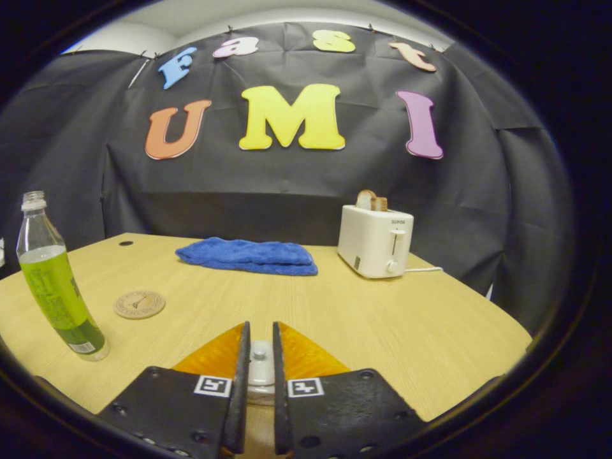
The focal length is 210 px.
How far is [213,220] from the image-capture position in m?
0.66

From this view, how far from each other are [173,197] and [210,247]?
31.5 centimetres

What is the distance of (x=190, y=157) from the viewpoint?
0.61 m

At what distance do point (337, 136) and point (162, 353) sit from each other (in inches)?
28.92

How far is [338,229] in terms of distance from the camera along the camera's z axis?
0.67 metres

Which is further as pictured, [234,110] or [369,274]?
[234,110]

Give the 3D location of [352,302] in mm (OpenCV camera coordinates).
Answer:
(89, 148, 341)

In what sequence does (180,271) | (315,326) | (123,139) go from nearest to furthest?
1. (315,326)
2. (180,271)
3. (123,139)

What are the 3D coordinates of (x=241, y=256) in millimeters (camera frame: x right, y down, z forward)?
(-160, 77, 481)

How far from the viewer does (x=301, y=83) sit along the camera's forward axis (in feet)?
1.84

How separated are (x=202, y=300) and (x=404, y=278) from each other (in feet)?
1.49

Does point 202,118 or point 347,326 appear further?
point 202,118

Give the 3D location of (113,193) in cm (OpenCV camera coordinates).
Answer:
(-87.1, -20.6, 59.8)

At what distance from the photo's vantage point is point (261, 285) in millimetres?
384

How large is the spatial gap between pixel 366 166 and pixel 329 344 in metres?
0.58

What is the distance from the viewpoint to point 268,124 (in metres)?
0.61

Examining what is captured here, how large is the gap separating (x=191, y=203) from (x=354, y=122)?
2.163 feet

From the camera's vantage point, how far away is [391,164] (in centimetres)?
59.6

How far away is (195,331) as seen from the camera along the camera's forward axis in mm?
206

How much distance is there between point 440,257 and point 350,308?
56.2cm

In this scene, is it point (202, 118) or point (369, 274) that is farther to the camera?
point (202, 118)

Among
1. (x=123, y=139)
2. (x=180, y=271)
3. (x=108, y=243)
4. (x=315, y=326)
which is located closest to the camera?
(x=315, y=326)

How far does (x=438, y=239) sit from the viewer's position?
2.107ft
